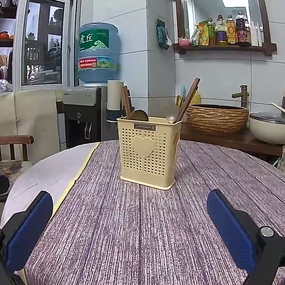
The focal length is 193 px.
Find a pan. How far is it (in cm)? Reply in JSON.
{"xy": [276, 127], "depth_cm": 68.4}
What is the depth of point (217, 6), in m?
1.077
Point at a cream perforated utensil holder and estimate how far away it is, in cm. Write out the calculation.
Pixel: (147, 149)
Endpoints: (119, 149), (176, 154)
Size in pixels = sqrt((176 - 119)**2 + (154 - 149)**2) = 57 px
Actual size ~ 13.7 cm
Distance = focal length * actual size / size in pixels = 193 * 13.7 / 57 = 46.4 cm
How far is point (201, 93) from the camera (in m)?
1.331
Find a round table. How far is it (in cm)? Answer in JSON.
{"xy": [160, 247], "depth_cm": 25.2}
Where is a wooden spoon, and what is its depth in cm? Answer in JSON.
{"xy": [138, 115], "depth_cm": 47.7}
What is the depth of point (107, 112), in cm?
109.0
